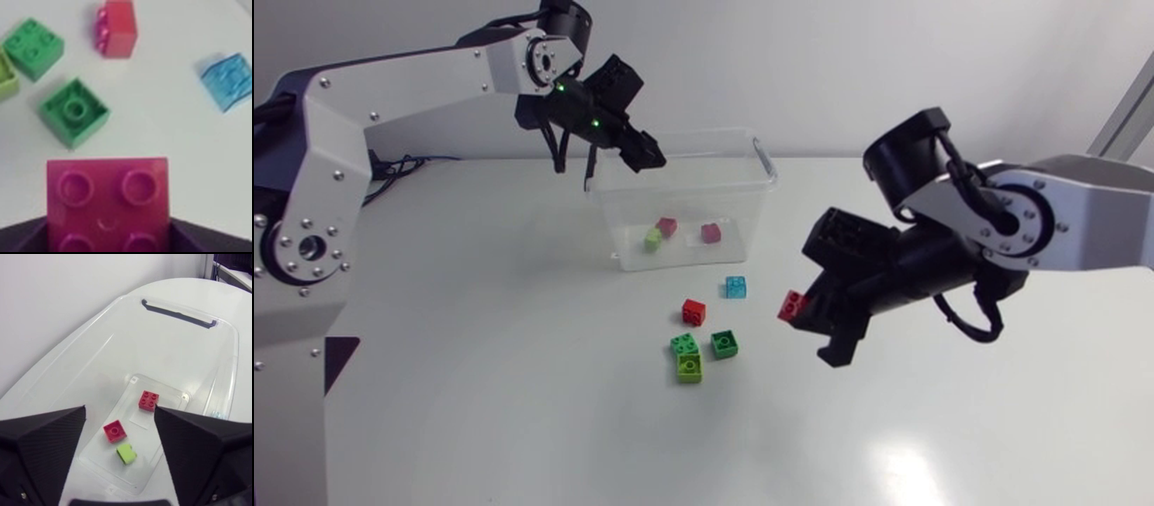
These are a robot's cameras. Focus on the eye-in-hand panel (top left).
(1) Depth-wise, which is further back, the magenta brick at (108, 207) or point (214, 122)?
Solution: point (214, 122)
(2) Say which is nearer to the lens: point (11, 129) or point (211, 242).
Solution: point (211, 242)
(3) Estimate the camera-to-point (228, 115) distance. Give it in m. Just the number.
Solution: 0.284
